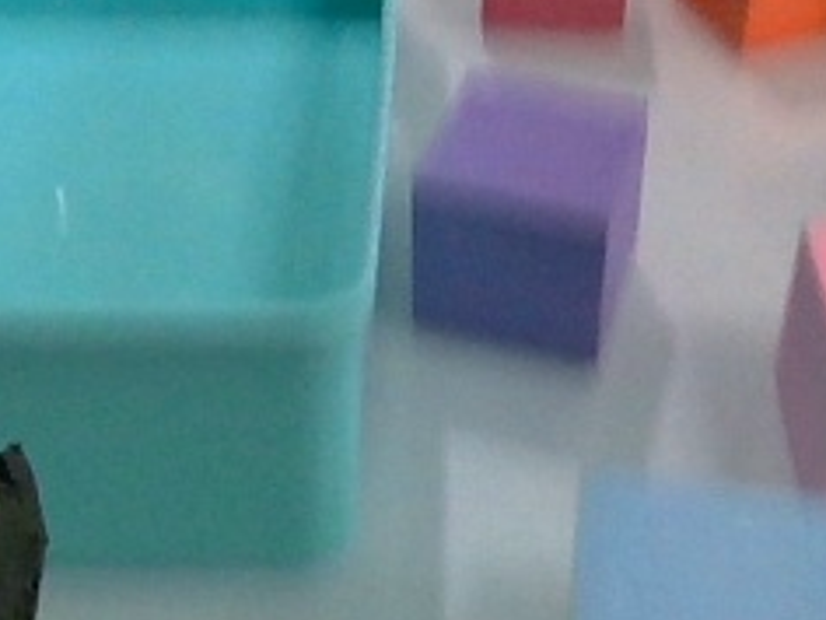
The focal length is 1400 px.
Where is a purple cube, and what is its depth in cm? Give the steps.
Location: (533, 169)
Edge pixels: (502, 342), (545, 83)
Span in pixels = √((545 - 502)² + (342 - 83)²) = 263 px
True span ≈ 8.0 cm
Depth = focal length · true span / span in pixels = 1400 · 8.0 / 263 = 42.6 cm
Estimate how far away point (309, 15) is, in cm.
59.0
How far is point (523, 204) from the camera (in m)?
0.393
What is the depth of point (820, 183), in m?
0.506
